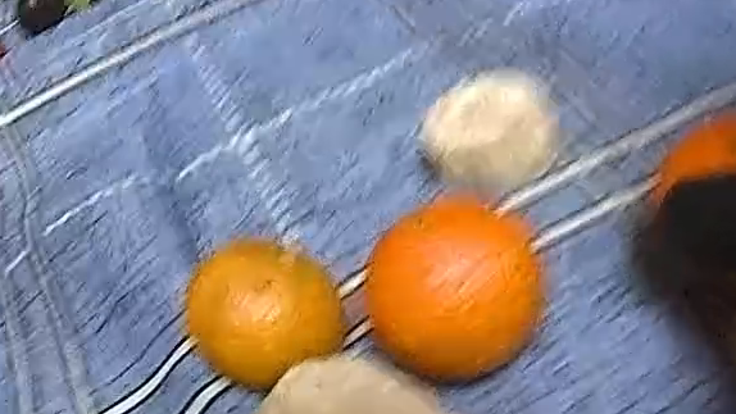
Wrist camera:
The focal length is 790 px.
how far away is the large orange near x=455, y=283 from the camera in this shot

~13.8 cm.

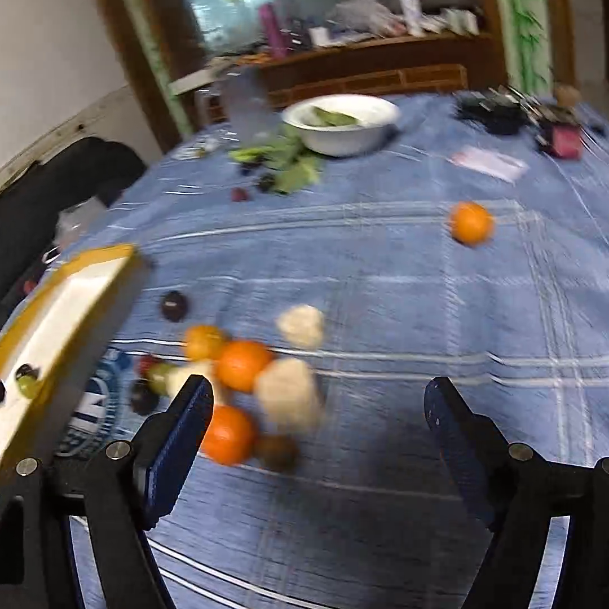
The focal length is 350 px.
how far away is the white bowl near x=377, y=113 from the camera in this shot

~44.2 cm.

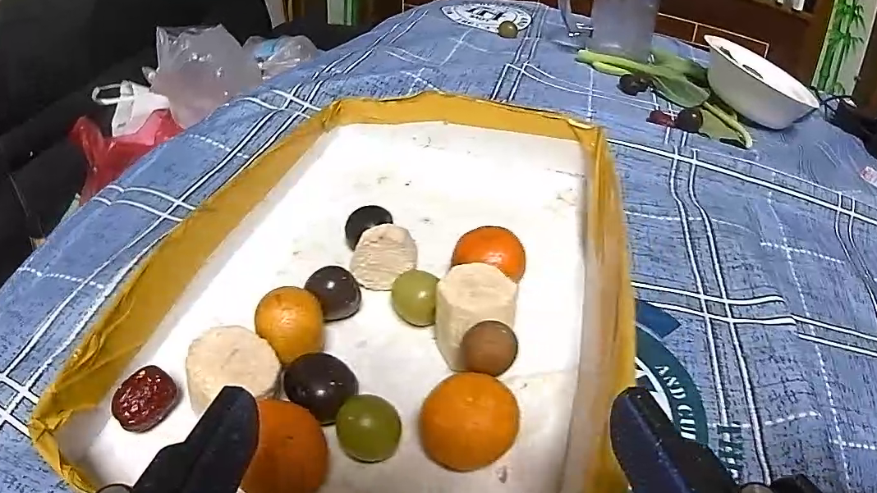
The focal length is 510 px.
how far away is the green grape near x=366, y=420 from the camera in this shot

~16.5 cm.

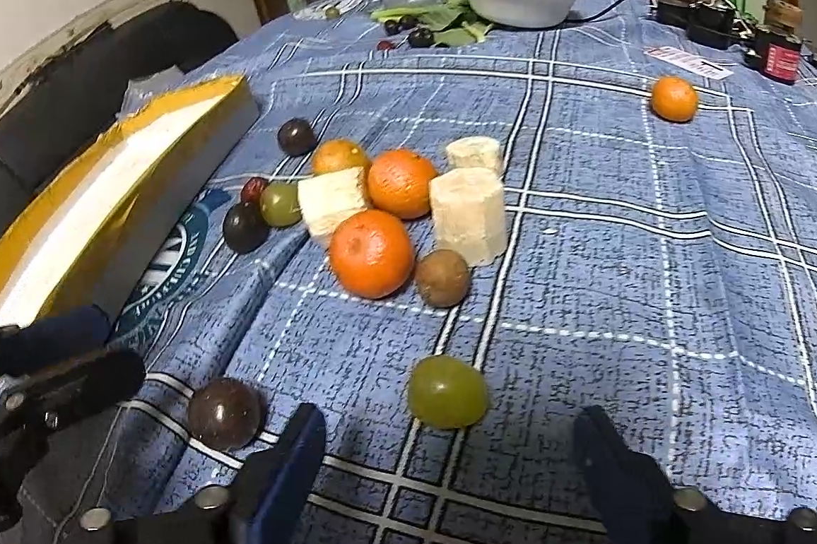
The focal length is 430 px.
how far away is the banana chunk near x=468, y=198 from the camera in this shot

~17.2 cm.

